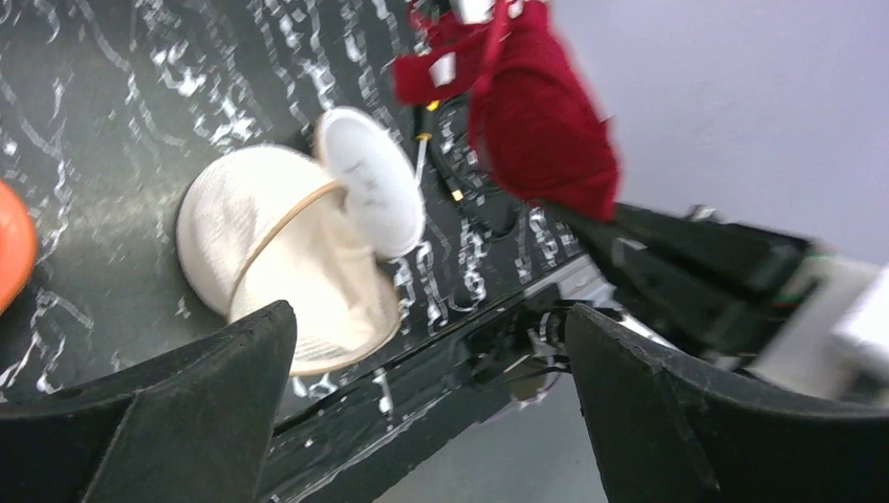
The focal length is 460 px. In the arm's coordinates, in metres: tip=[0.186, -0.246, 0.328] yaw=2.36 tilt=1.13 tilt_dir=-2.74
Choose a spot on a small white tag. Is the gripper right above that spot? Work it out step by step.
Small white tag: at (442, 70)
Going straight down, the gripper lands at: (215, 307)
Offset right in the image ≈ 0.064 m
Offset up in the image ≈ 0.137 m
Image right, in the arm's axes = (cos(yaw), sin(yaw)) = (cos(2.36), sin(2.36)) = (-0.710, 0.704)
Image up, in the arm's axes = (-sin(yaw), cos(yaw)) = (-0.704, -0.710)
Move = offset right * image right + offset up * image up = 0.064 * (-0.710, 0.704) + 0.137 * (-0.704, -0.710) = (-0.142, -0.052) m
Goal = tip + move = (0.186, -0.246) + (-0.142, -0.052) = (0.044, -0.298) m
Length of the move = sqrt((-0.142)^2 + (-0.052)^2) = 0.151 m
Lined up (within 0.02 m)? 0.151 >= 0.02, so no
